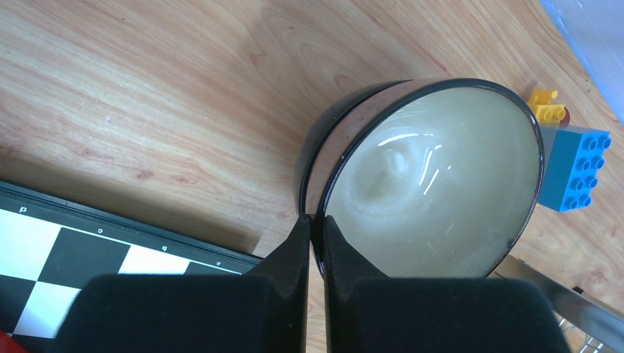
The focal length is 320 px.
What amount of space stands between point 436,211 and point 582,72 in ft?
0.780

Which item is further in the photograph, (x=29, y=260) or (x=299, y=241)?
(x=29, y=260)

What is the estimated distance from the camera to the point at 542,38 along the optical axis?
270 millimetres

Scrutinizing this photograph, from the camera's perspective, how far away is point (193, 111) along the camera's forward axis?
197mm

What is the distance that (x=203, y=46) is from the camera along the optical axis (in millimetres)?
188

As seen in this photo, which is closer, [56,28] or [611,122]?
[56,28]

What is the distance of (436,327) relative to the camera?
31 millimetres

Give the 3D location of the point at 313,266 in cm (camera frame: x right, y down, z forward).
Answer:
(0.0, 2.6, 9.3)

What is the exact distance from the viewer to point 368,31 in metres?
0.218

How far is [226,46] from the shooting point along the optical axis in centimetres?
19.2

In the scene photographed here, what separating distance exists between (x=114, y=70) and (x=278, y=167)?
0.111 meters

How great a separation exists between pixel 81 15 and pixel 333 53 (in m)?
0.140

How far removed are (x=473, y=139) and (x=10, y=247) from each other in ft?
0.832

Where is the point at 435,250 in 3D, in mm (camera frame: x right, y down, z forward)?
(76, 45, 196)

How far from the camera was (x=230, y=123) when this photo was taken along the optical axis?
20.7 centimetres

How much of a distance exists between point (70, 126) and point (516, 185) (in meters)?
0.249

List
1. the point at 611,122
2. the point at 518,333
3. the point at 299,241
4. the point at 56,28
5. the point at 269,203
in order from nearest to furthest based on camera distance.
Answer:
the point at 518,333 < the point at 299,241 < the point at 56,28 < the point at 269,203 < the point at 611,122

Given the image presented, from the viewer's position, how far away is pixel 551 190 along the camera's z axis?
0.254 meters

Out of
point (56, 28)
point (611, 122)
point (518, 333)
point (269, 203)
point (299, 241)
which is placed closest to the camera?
point (518, 333)

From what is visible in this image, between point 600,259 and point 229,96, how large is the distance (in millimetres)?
524

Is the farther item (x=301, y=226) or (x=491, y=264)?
(x=491, y=264)

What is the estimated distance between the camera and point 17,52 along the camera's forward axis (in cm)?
16.1

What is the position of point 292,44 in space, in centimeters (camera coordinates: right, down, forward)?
(-1.2, -8.3, 20.4)
